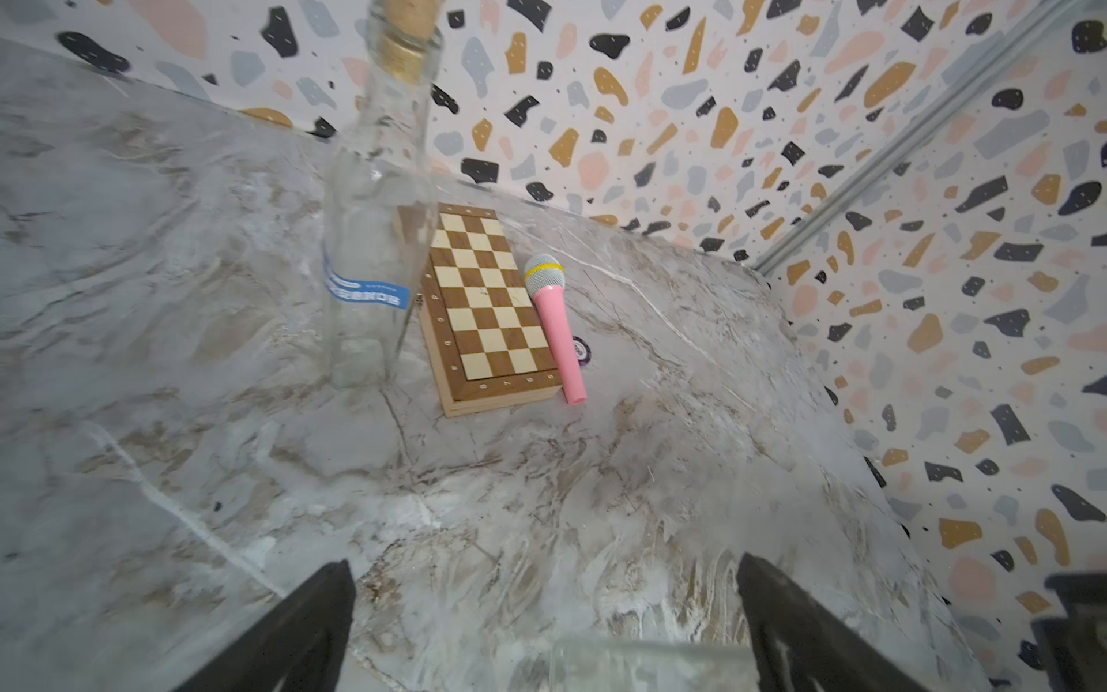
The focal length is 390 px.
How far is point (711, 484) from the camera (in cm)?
47.3
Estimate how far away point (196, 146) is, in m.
0.385
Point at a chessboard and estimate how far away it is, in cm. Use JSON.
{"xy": [493, 364], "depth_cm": 37.7}
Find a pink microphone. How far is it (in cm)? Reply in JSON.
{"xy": [543, 275], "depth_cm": 45.3}
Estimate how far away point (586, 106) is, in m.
0.525
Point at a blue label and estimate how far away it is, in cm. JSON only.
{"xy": [351, 292], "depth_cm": 23.7}
